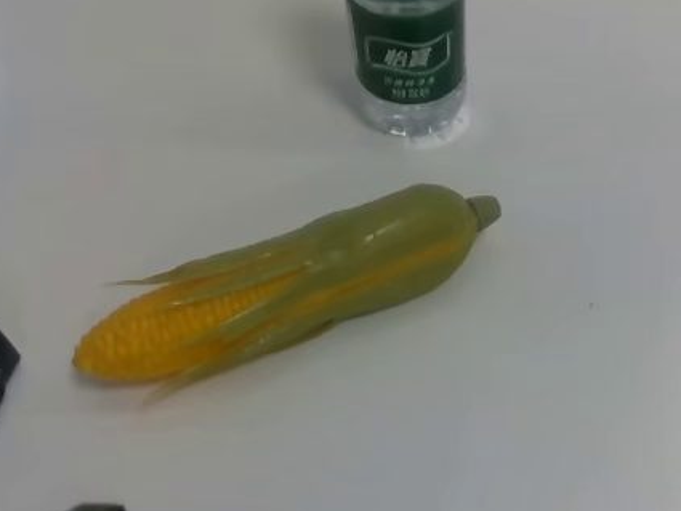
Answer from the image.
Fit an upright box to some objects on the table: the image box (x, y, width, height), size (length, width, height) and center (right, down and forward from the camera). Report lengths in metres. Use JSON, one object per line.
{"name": "yellow corn cob", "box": [74, 276, 221, 107], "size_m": [0.089, 0.029, 0.038], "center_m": [-0.064, 0.038, 0.438]}

